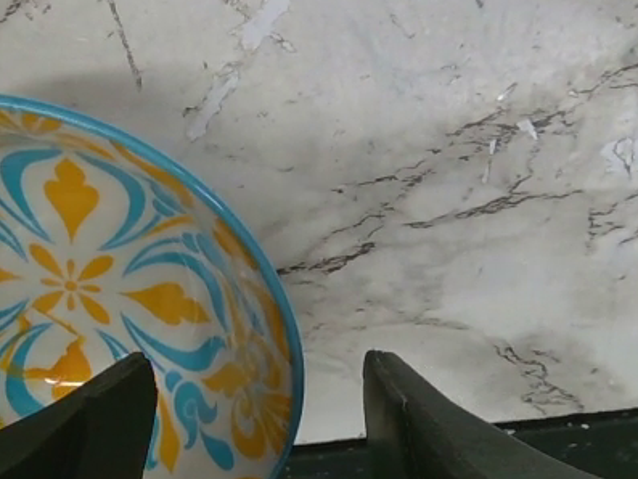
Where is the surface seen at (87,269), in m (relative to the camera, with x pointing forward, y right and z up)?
(0.166, -0.062, -0.008)

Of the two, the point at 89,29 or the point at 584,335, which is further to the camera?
the point at 584,335

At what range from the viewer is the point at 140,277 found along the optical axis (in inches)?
6.60

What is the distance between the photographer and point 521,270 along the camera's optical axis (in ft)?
0.61

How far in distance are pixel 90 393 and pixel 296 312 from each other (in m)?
0.09

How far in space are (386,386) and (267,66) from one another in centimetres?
8.3

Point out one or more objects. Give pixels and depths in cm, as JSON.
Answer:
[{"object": "blue-orange bowl", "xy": [12, 262], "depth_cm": 16.3}]

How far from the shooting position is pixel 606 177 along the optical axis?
0.572ft

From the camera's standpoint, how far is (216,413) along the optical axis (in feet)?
0.53

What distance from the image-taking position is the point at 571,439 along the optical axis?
0.702 ft

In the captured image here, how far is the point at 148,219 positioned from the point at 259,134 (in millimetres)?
36

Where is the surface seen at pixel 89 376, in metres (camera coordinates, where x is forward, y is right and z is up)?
(0.179, -0.067, -0.040)

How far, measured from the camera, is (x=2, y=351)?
0.561 feet

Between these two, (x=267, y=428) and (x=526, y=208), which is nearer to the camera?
(x=267, y=428)

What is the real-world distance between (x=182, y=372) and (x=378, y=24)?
0.338 ft

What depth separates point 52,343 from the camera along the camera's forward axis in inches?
6.96

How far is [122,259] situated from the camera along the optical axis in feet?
0.54

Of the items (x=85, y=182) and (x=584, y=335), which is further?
(x=584, y=335)
